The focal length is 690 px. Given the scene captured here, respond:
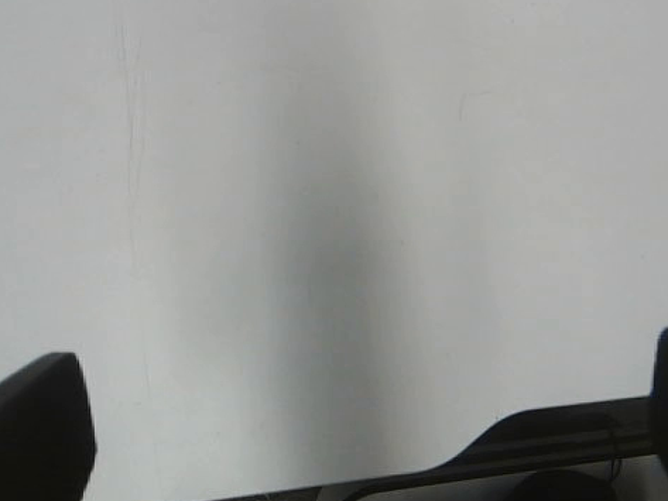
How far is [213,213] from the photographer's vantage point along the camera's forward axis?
1.144 feet

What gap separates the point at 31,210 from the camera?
341mm

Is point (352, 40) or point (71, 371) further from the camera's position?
point (352, 40)

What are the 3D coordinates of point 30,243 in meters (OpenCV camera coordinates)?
(-0.143, -0.004, 0.341)

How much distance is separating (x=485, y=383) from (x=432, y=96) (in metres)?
0.151

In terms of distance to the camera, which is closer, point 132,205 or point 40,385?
point 40,385

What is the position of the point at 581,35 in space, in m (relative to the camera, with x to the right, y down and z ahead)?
(0.134, -0.116, 0.368)

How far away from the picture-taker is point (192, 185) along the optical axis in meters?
0.348

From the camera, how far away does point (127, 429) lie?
1.123ft

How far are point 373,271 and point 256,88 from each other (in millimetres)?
110

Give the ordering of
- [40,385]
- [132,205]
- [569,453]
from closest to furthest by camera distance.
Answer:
[40,385] → [132,205] → [569,453]

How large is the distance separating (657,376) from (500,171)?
10.02 inches

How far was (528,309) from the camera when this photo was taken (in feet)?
1.189

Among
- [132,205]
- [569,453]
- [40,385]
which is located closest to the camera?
[40,385]

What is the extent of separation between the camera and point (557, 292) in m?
0.364

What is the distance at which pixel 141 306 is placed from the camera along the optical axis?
344mm

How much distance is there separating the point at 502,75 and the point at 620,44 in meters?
0.070

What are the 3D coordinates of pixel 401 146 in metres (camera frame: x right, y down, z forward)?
(0.035, -0.054, 0.358)

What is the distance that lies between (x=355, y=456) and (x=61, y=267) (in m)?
0.169

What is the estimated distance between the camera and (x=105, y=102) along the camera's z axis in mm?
345

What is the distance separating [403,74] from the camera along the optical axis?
359mm

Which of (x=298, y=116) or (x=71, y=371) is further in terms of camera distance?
(x=298, y=116)

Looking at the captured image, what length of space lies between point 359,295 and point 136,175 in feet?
0.408
